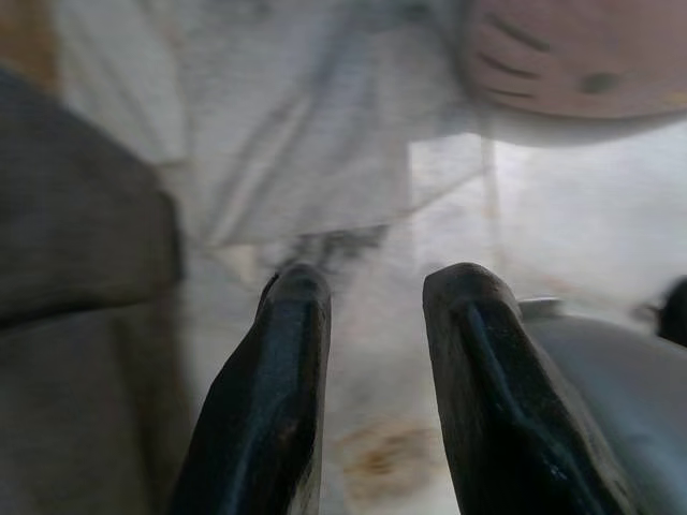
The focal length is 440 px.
Q: Which has the larger depth value, pixel (355, 437) or the pink pillow at (580, 58)?
A: pixel (355, 437)
Q: Estimate the camera's range to pixel (488, 156). Report lengths in centimeters.
A: 60.5
Q: Tell me which of pixel (360, 407) and pixel (91, 93) sits nearer to the lens.
A: pixel (360, 407)
Q: How far is pixel (656, 282) from where the picture was taken in centimeters?
A: 57.9
Q: Is pixel (308, 200) at less than 100 cm from the camera?
A: Yes
Q: So how far is pixel (308, 200) from the pink pillow at (580, 58) in centimeters?
A: 37.6
Q: camera to pixel (331, 98) distance pls
Report lengths in centimeters.
A: 63.3
Q: Pixel (488, 156) from pixel (355, 437), distance in centimeters?
A: 45.1
